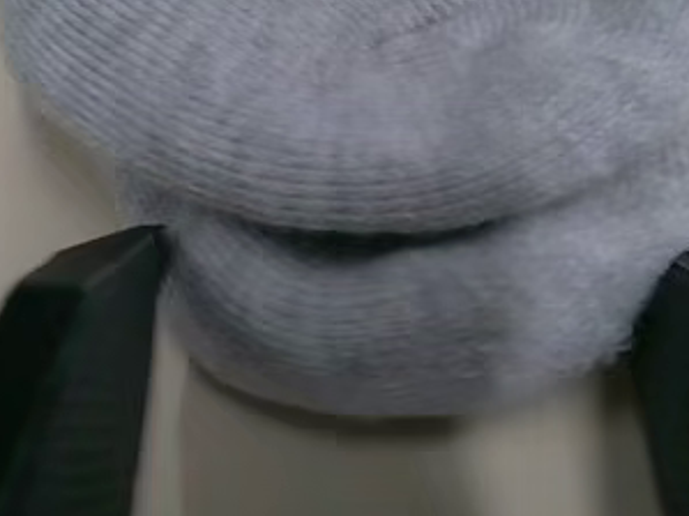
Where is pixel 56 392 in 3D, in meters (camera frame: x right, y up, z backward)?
(-0.021, -0.010, -0.067)

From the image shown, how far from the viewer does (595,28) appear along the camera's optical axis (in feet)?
0.261

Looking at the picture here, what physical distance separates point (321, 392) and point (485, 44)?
1.46 inches

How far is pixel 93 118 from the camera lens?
3.49 inches

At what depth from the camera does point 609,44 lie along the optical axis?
7.8 centimetres

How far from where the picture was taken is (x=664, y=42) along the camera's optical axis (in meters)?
0.076

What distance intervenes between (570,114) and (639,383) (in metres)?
0.028

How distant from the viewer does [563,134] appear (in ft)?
0.245

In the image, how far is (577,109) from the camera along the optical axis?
0.075 meters

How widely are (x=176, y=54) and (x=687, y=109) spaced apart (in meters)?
0.047

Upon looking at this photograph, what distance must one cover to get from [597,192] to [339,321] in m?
0.026

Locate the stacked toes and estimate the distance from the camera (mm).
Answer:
[360, 56], 86 mm

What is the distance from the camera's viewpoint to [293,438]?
9.7cm

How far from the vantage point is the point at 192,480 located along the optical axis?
98mm

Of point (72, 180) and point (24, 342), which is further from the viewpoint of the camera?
point (72, 180)

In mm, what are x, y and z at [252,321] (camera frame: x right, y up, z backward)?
(-9, -6, -87)

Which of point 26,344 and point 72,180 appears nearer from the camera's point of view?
point 26,344
